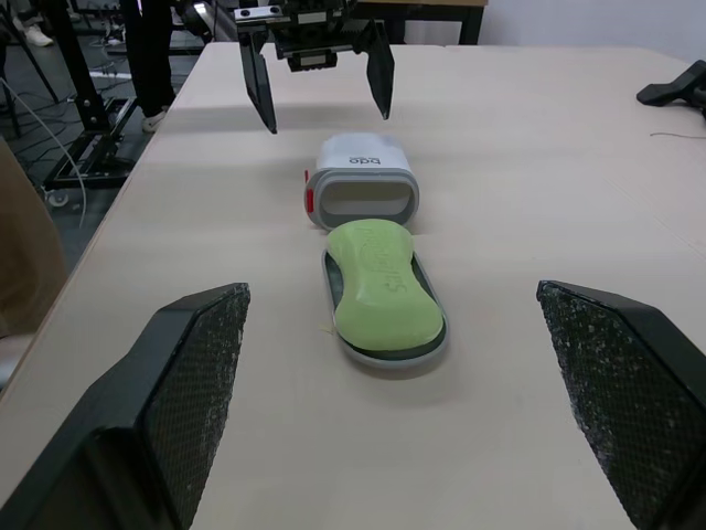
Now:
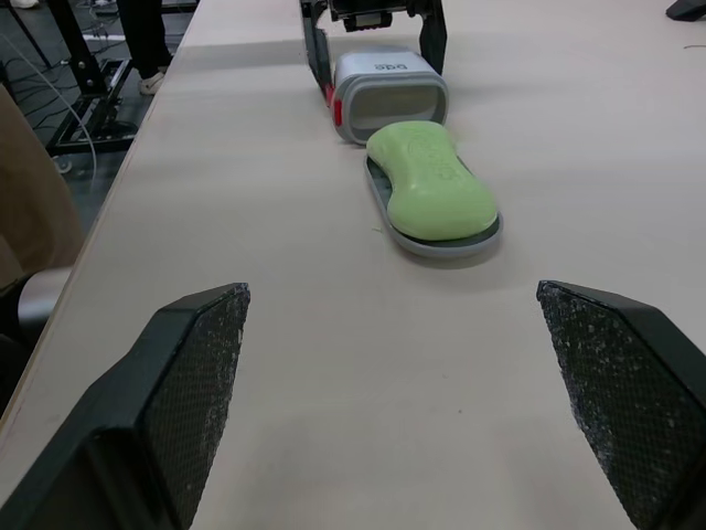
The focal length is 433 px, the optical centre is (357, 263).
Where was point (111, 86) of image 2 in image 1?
[115, 123]
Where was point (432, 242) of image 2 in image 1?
[375, 352]
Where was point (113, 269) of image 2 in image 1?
[61, 364]
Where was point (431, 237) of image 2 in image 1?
[374, 348]
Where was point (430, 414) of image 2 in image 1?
out of view
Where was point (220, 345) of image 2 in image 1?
on the gripper
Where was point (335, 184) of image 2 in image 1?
[295, 276]
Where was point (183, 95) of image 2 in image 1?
[164, 166]
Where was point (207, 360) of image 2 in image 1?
on the gripper
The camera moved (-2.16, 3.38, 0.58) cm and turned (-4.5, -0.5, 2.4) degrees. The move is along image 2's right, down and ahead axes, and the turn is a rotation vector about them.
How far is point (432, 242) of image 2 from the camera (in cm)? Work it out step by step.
Same point in image 1: (375, 352)
Lens distortion: small
With the camera's turn undone = (375, 352) rotated by (4.5, 0.5, -2.4) degrees = (381, 316)
Parallax in y = 316 − 242 = 74 px
Pixels from centre = 316 − 263 = 53 px
Depth = (focal length × move down − pixels from centre × move ahead) ÷ parallax = (433 × 3.38 − 53 × 0.58) ÷ 74 = (1463.54 − 30.74) ÷ 74 = 1432.8 ÷ 74 = 19.4 cm
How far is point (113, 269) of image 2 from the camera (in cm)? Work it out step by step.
Same point in image 1: (61, 364)
Lens distortion: small
With the camera's turn undone = (61, 364) rotated by (4.5, 0.5, -2.4) degrees = (75, 340)
Parallax in y = 340 − 269 = 71 px
Pixels from centre = 340 − 263 = 77 px
Depth = (focal length × move down − pixels from centre × move ahead) ÷ parallax = (433 × 3.38 − 77 × 0.58) ÷ 71 = (1463.54 − 44.66) ÷ 71 = 1418.88 ÷ 71 = 20.0 cm
